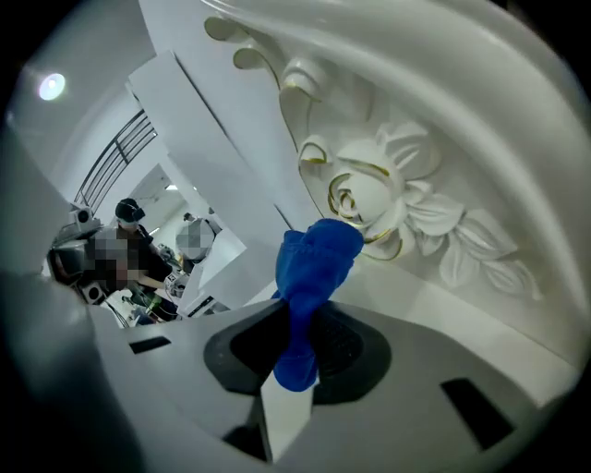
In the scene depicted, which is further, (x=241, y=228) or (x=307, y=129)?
(x=241, y=228)

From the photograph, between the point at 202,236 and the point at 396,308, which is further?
the point at 202,236

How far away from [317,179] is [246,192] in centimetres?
55.8

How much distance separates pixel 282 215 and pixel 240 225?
0.217 m

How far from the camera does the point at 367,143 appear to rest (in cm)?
6.9

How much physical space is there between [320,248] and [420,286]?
112mm

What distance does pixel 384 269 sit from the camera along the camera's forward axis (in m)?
0.143

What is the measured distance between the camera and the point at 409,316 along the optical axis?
0.097 m

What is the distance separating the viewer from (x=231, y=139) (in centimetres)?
51.1

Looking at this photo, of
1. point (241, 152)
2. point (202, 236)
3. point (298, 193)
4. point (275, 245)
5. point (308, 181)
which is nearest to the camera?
point (308, 181)

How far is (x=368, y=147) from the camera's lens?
70mm

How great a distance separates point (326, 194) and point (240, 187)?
0.567 m

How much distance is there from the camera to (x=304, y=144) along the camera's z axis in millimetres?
120

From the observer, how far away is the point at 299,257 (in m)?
0.098

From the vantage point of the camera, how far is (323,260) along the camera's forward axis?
9.5 centimetres

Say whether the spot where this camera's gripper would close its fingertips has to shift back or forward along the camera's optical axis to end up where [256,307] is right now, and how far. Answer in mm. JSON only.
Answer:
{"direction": "back", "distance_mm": 20}

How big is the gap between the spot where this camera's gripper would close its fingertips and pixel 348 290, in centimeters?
8.3

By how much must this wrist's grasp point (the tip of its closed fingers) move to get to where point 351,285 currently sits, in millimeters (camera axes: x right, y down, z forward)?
(72, 9, 51)

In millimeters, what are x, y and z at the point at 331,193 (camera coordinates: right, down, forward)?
(29, -34, 113)

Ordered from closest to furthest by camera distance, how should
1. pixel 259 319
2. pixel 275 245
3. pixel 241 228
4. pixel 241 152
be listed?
pixel 259 319 → pixel 241 152 → pixel 241 228 → pixel 275 245

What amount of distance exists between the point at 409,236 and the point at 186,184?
3045mm

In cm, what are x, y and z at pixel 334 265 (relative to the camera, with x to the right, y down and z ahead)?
(2.6, 2.3, 9.5)

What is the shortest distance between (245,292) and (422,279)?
83.8 centimetres

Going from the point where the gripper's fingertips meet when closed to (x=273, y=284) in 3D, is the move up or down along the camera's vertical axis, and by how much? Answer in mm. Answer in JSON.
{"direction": "down", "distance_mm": 86}

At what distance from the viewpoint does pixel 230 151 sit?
0.537 metres

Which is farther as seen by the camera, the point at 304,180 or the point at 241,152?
the point at 241,152

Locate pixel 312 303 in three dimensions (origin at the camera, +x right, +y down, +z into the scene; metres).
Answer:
(0.010, 0.048, 0.090)
